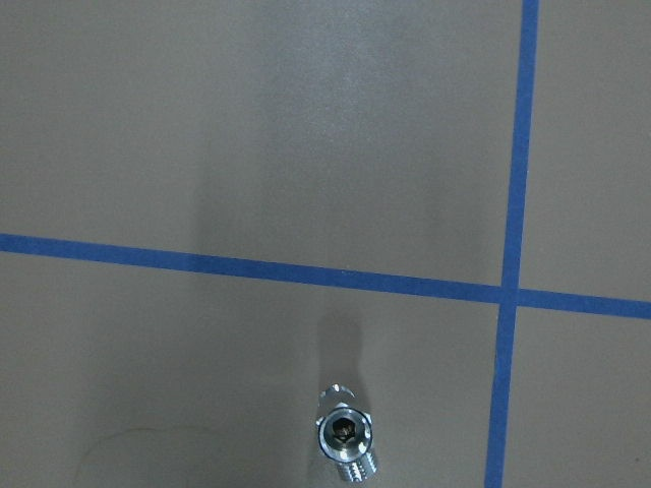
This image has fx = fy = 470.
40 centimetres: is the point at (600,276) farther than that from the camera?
No.
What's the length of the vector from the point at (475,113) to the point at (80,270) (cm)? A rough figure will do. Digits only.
24
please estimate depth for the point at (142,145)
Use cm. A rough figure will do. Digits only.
27
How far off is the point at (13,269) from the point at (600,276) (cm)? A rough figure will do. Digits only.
33
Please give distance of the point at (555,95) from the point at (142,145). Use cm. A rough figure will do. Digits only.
24
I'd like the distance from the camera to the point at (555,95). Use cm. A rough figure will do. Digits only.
28
